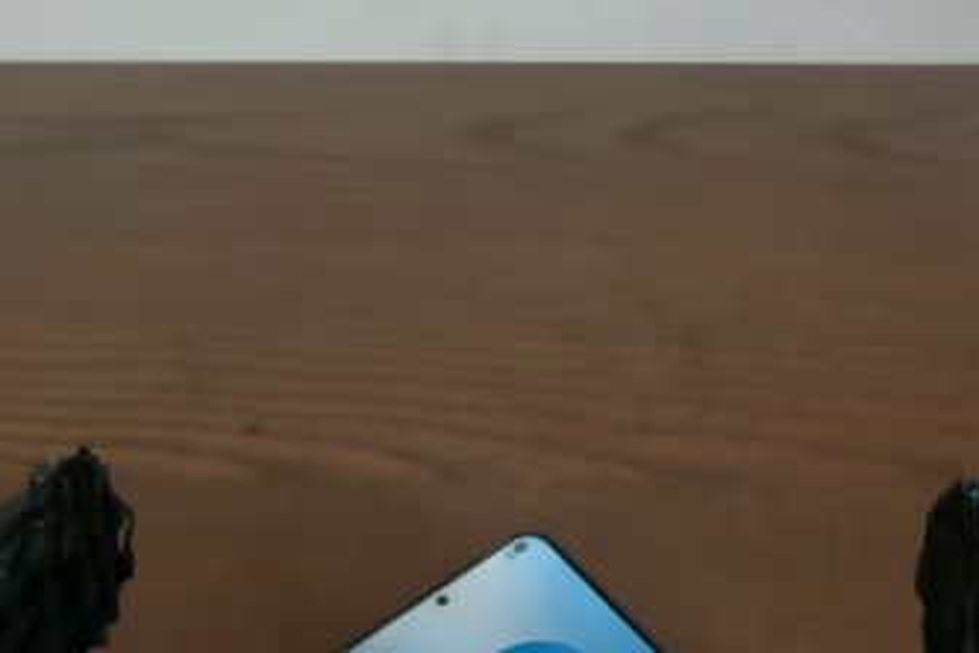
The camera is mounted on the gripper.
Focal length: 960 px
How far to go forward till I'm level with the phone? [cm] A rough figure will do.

around 11 centimetres

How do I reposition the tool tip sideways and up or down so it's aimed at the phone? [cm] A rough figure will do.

0 centimetres to the left, then 15 centimetres down

